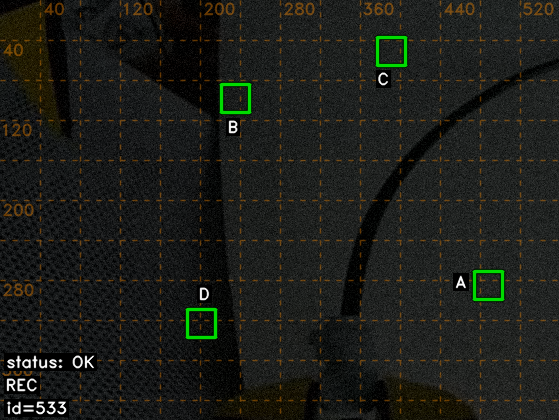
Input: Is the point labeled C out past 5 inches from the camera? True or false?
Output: True.
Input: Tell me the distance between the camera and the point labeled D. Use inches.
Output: 9.1
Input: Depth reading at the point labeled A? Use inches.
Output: 6.7
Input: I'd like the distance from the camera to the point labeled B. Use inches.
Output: 11.6
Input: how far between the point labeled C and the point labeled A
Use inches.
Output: 7.2
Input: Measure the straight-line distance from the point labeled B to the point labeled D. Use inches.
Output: 6.5
